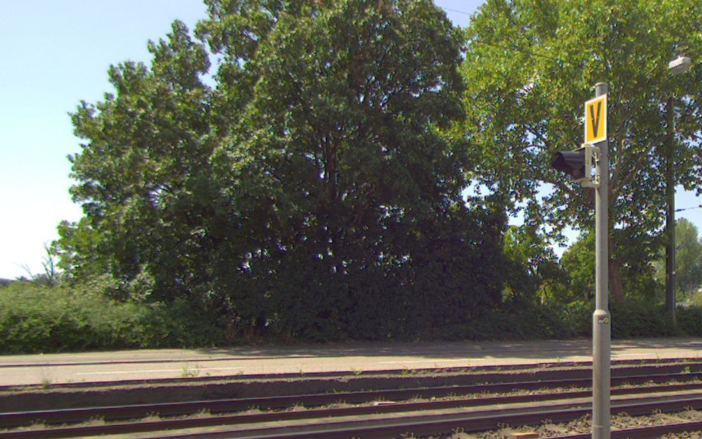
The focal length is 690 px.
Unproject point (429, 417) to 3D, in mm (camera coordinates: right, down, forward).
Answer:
(995, 2447, 8681)

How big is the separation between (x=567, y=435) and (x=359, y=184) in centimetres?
1433

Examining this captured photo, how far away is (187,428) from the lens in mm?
8567

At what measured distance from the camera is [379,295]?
2398 cm

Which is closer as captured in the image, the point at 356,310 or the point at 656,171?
the point at 356,310

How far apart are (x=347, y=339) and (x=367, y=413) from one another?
46.7 ft

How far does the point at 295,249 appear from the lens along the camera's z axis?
2314 cm

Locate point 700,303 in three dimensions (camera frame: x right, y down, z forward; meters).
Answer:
(17.09, 3.83, 31.30)

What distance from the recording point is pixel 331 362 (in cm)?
1614

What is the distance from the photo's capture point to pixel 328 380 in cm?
1150

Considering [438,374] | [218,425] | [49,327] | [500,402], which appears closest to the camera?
[218,425]

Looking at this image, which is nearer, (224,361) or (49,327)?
(224,361)

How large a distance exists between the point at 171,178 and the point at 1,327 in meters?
6.12

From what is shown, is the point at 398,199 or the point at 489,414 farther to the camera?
the point at 398,199

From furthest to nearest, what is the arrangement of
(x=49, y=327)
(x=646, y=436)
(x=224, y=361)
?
1. (x=49, y=327)
2. (x=224, y=361)
3. (x=646, y=436)

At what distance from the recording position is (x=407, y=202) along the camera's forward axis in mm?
20949

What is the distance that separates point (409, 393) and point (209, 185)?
10989 millimetres

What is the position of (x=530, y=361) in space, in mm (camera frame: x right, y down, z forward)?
(4142, 3152, 15406)

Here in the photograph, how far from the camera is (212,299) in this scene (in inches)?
888

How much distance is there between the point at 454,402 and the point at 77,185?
71.4 ft

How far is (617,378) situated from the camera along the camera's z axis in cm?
1289

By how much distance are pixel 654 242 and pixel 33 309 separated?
22.9 m

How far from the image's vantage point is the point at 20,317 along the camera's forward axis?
20090 millimetres
